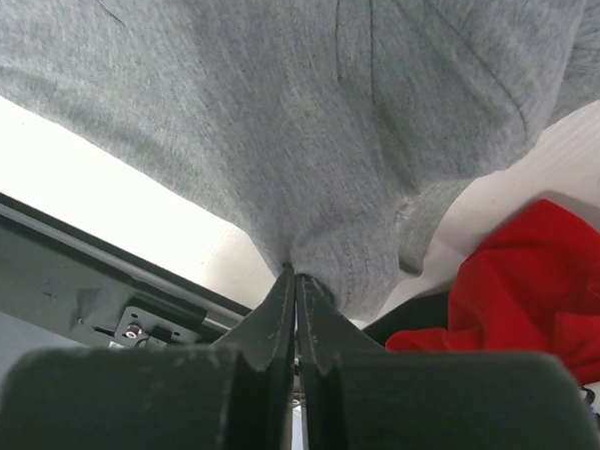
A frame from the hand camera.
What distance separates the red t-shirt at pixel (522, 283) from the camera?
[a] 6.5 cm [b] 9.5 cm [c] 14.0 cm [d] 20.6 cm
[d]
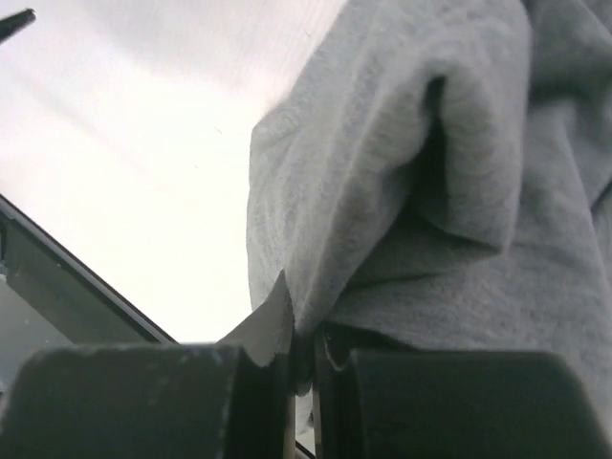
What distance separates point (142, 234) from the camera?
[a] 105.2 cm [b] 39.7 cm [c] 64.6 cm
[b]
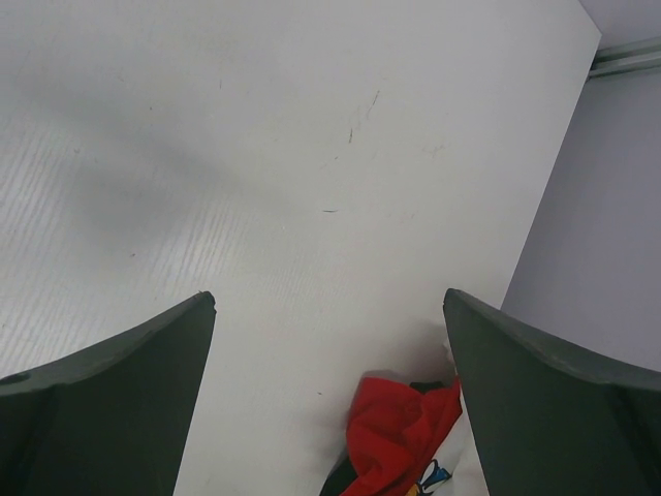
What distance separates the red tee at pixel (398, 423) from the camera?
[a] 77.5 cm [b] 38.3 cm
[b]
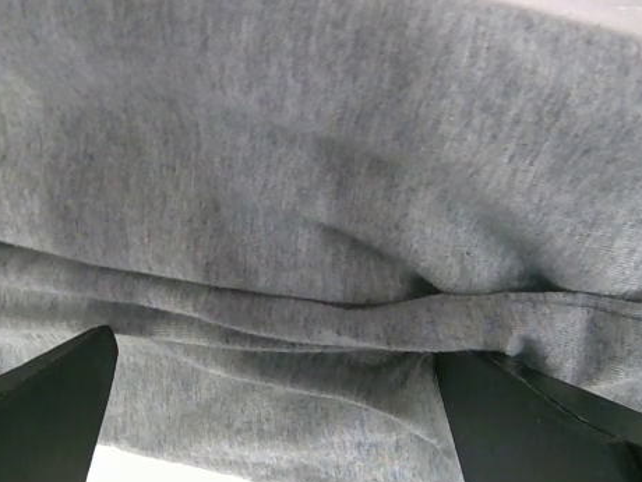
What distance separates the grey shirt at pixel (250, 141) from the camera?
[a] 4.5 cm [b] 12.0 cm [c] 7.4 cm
[b]
